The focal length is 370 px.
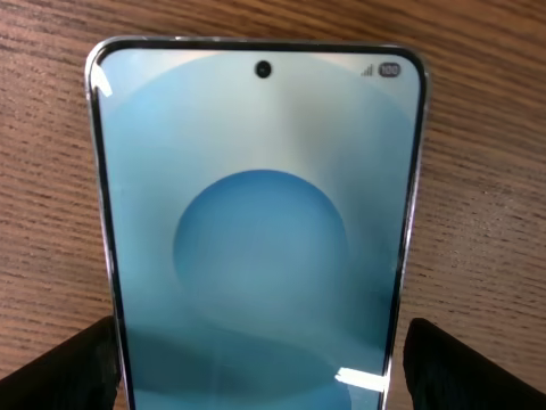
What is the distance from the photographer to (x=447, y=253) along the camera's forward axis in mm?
101

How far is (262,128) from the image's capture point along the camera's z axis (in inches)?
2.98

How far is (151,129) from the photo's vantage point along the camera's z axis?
7.5cm

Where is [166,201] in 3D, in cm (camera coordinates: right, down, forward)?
(-2.3, -0.1, 8.0)

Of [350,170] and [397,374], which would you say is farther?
[397,374]

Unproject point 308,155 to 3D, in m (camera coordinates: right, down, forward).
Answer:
(0.008, -0.010, 0.078)

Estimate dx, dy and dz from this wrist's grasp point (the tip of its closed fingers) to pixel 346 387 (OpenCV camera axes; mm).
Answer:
(21, 13, 0)

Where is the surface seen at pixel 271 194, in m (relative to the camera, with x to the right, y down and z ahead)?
(0.000, -0.002, 0.080)

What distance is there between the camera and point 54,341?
96 mm

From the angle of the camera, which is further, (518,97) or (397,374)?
(397,374)

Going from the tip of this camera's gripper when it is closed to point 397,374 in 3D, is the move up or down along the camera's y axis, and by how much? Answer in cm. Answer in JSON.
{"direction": "down", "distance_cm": 1.7}

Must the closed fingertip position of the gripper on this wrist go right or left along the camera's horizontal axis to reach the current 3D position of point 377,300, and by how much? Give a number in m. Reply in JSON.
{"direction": "right", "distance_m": 0.027}

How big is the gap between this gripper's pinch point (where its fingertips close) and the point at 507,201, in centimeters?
7.3

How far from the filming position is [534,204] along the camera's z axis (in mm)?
99

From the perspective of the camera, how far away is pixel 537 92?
9.0cm

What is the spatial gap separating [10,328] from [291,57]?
9.6 centimetres

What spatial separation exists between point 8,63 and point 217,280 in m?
0.064

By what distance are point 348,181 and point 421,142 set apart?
0.019 metres

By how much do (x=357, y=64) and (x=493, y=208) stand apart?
0.186 feet

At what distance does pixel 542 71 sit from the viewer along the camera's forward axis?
0.089 m

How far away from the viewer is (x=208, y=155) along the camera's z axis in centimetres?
7.7

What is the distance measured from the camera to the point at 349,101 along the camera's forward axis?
0.075m

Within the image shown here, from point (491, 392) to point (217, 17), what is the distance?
0.087m
